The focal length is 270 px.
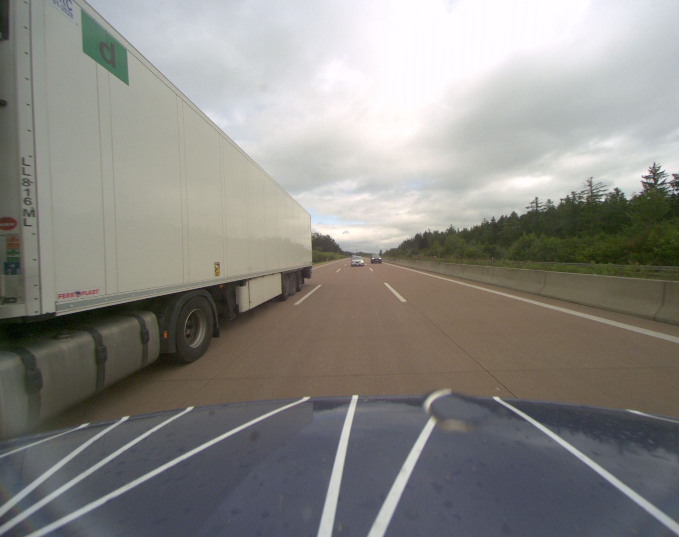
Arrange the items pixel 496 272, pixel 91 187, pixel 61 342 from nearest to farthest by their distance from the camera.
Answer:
pixel 91 187 < pixel 61 342 < pixel 496 272

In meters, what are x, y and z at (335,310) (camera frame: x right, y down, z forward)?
(-0.10, 1.27, 8.54)

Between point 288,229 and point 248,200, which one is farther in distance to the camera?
point 288,229

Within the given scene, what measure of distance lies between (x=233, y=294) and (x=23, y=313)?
152 inches

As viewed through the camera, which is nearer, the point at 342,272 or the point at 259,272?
the point at 259,272

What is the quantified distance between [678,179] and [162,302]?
348ft

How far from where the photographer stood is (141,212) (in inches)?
130

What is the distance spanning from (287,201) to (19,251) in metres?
8.17

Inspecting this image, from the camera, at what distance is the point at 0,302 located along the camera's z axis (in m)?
2.12

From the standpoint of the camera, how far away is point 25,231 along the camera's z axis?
2.39 m

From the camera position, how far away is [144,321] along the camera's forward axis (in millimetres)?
3883

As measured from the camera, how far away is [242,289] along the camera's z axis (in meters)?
6.42

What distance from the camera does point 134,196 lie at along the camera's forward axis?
3218 millimetres

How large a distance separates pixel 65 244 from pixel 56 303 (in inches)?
19.2

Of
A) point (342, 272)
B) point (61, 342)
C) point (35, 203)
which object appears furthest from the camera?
point (342, 272)

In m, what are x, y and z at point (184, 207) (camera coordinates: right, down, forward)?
(-2.23, -0.89, 4.09)

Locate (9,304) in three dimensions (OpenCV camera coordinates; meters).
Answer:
(-2.46, 0.26, 2.23)

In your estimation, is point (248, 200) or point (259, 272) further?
point (259, 272)

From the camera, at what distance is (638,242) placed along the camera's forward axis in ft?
121

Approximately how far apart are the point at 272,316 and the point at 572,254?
212 feet

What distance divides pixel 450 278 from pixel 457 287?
4.57 metres

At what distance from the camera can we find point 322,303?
983 centimetres

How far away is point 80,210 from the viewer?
261 cm
